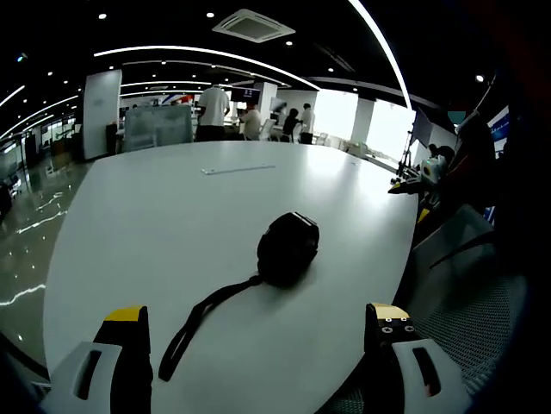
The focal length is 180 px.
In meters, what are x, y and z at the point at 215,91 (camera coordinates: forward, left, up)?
(2.340, 0.807, 2.030)

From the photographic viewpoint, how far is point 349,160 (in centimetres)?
135.5

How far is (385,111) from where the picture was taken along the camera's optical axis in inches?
154.25

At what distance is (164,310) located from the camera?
170 millimetres

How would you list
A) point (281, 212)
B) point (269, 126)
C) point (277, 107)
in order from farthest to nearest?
point (277, 107)
point (269, 126)
point (281, 212)

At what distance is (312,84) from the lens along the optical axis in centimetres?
471.3

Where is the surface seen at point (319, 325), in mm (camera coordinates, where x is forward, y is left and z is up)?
(189, -65, -130)

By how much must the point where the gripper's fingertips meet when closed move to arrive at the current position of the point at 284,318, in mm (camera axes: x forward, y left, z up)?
(78, -18, -60)

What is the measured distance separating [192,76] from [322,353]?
7.363 metres

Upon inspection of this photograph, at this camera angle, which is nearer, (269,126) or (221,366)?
(221,366)

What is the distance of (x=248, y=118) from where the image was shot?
3.149 m

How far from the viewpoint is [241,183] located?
1.723ft

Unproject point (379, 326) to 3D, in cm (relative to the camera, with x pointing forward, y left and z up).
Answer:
(7.3, -6.2, -5.8)

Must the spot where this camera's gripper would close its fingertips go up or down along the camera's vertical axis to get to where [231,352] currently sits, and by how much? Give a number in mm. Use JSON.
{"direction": "down", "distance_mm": 78}

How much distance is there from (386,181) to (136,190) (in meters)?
1.306

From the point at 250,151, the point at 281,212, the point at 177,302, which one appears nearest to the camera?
the point at 177,302

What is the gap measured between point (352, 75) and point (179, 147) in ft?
18.035

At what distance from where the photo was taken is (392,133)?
3943mm

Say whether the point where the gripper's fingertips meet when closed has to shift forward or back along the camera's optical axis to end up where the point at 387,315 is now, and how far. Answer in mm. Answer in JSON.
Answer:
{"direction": "back", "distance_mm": 35}

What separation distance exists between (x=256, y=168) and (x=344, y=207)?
0.353 meters

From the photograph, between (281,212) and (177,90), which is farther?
(177,90)

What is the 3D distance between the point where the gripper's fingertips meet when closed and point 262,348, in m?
0.089

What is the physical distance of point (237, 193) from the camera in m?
0.459

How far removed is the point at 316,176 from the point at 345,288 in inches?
21.90

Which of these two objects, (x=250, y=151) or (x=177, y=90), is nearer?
(x=250, y=151)

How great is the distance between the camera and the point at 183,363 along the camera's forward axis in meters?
0.125

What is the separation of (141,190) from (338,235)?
0.502 m
